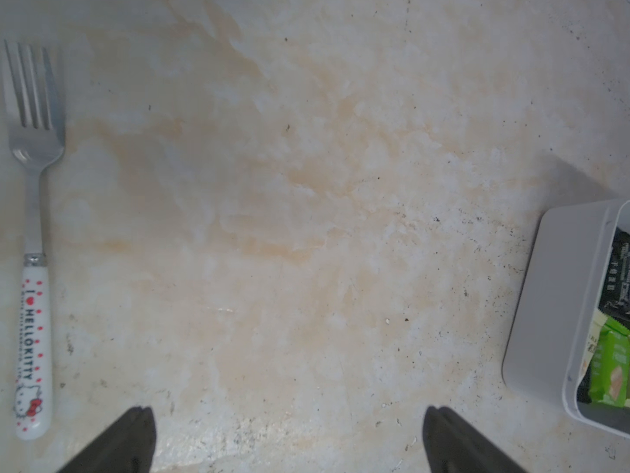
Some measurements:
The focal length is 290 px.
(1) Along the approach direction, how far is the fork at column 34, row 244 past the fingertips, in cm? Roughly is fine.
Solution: It's 7 cm.
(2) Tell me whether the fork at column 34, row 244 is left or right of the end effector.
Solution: It's left for the fork at column 34, row 244.
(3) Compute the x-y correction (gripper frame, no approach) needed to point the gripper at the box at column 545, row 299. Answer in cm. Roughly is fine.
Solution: Go 26 cm to the right and 8 cm down.
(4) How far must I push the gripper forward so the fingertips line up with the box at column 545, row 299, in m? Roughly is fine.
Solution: Roughly 0.16 m.
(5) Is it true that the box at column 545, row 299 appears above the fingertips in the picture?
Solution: Yes.
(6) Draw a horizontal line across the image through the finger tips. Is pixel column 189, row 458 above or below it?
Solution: Pixel column 189, row 458 appears below the finger tips in the image.
